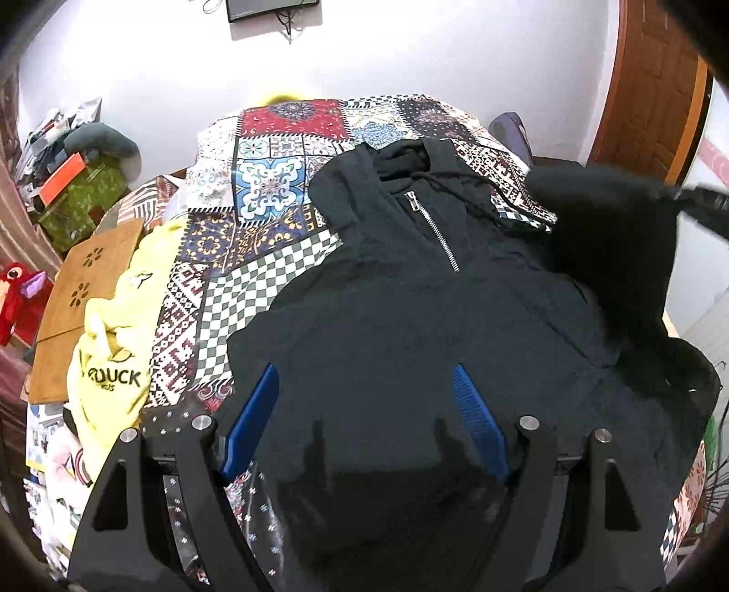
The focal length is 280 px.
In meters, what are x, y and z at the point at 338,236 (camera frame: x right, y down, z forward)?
(-0.032, -0.070, 0.338)

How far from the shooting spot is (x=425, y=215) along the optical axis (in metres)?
0.316

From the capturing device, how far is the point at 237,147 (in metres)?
0.440

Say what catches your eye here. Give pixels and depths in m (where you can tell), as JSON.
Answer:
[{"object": "wooden lap board", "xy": [82, 292]}, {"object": "raised sleeve", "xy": [611, 237]}, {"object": "patchwork bedspread", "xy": [255, 219], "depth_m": 0.462}, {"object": "red plush toy", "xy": [18, 292]}, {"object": "yellow garment", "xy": [119, 346]}, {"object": "black zip hoodie", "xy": [410, 310], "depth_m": 0.264}]

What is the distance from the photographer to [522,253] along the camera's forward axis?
1.059 feet

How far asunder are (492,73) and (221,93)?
138.2 cm

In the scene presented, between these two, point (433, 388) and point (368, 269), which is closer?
point (433, 388)

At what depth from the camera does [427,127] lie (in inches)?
20.65

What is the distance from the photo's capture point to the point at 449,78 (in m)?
1.067

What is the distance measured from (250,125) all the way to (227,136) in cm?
5.8

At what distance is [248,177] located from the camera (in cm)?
43.2

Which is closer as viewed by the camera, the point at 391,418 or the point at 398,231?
the point at 391,418

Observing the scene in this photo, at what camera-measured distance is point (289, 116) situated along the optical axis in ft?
1.706

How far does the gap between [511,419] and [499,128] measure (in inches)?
63.13

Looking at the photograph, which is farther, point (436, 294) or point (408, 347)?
point (436, 294)

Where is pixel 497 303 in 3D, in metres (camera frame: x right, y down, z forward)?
(0.141, 0.011, 0.273)

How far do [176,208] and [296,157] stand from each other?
25.4 centimetres

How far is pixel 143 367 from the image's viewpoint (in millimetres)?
256
